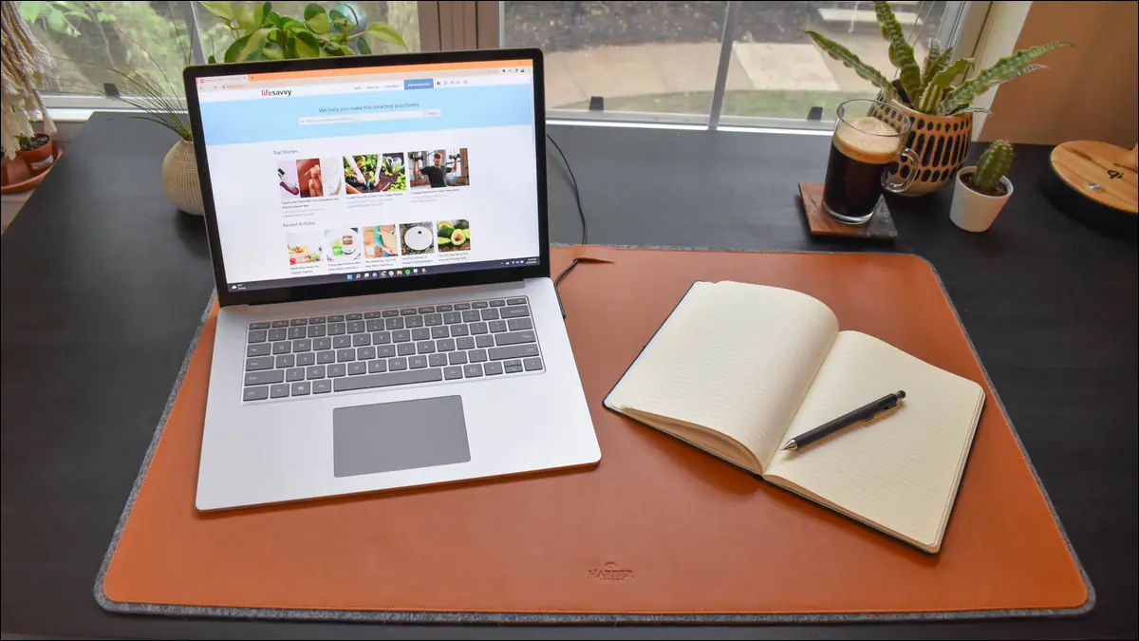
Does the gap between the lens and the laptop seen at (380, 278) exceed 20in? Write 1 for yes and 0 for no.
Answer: 1
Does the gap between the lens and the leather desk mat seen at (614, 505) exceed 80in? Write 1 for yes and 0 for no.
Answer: 0
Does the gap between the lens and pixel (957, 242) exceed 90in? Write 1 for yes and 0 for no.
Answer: 0
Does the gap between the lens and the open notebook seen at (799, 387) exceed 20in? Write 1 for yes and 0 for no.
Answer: 1
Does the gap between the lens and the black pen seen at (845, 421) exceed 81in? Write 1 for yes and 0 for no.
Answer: 0
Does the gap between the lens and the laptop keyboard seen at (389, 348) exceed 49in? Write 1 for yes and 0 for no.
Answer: 0
